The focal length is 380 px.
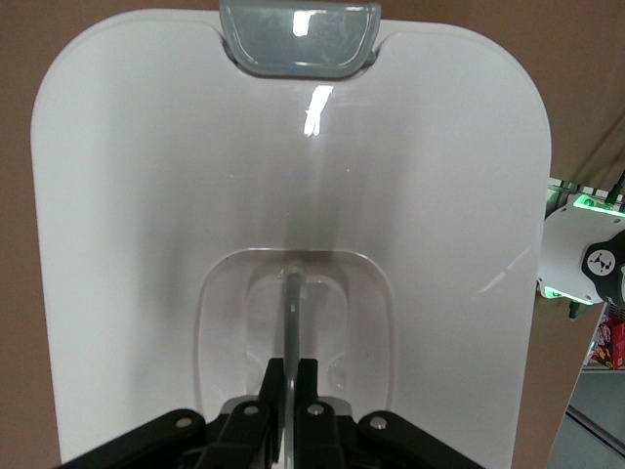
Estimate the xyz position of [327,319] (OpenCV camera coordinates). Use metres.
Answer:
(0.006, 0.041, 0.191)

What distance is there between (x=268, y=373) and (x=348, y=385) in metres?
0.067

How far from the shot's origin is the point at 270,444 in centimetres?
12.2

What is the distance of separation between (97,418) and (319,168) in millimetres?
160

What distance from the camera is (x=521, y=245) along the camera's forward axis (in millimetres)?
178

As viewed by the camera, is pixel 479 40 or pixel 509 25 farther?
pixel 509 25

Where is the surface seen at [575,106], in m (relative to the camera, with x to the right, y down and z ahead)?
(0.399, -0.203, 0.575)

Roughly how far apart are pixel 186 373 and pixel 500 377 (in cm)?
15.8

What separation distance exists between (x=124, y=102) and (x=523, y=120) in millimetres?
173

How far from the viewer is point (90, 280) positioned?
172mm

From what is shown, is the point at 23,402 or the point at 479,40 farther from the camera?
the point at 23,402

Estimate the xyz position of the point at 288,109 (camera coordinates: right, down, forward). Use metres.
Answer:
(-0.012, -0.056, 0.163)

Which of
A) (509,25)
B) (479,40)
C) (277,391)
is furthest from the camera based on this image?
(509,25)

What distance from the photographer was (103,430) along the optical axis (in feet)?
0.598

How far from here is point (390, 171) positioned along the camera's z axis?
0.573 ft

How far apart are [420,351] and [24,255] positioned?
1.414 feet

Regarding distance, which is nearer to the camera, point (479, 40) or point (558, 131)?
point (479, 40)

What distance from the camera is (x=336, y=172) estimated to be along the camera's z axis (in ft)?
0.571

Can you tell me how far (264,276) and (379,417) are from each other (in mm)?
94

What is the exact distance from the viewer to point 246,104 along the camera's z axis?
16.2 cm

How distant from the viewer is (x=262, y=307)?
18.8 cm

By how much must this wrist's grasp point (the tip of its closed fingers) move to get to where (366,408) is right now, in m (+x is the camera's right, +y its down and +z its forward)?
(0.037, 0.027, 0.034)

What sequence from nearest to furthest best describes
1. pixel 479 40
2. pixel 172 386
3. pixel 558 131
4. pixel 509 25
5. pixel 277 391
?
pixel 277 391
pixel 479 40
pixel 172 386
pixel 509 25
pixel 558 131

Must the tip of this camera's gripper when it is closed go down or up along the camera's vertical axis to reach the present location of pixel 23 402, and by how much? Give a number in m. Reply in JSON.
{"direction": "down", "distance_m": 0.133}

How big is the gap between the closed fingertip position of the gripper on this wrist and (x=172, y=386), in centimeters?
6.7

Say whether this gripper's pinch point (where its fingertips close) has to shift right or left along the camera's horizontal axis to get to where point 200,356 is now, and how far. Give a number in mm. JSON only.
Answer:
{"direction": "left", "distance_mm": 48}

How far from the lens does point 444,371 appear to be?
7.52 inches
